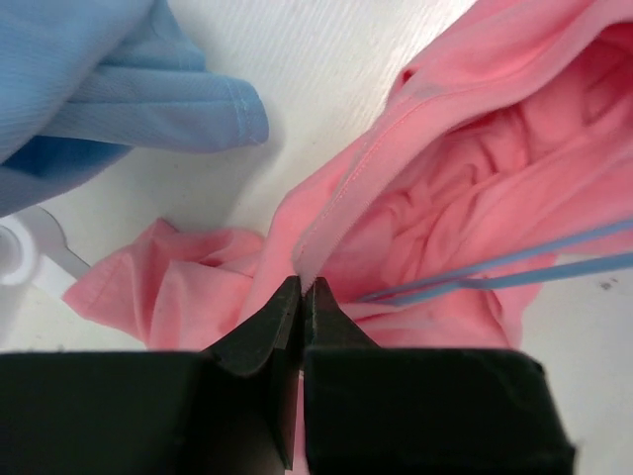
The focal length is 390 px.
distance from camera to the point at [140, 104] (cm) ... 14.1
the point at [153, 257] camera distance (cm) ... 25.0
camera depth of the point at [609, 85] (cm) ... 18.5
the point at [446, 311] behind the point at [134, 48] (depth) (cm) ... 6.2
